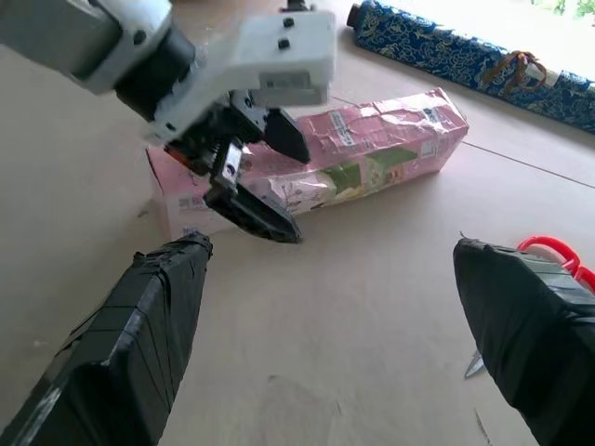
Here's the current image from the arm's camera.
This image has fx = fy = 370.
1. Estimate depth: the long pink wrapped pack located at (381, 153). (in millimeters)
283 mm.
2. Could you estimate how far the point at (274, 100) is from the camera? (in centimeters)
19.7 cm.
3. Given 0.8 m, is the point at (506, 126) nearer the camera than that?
Yes.
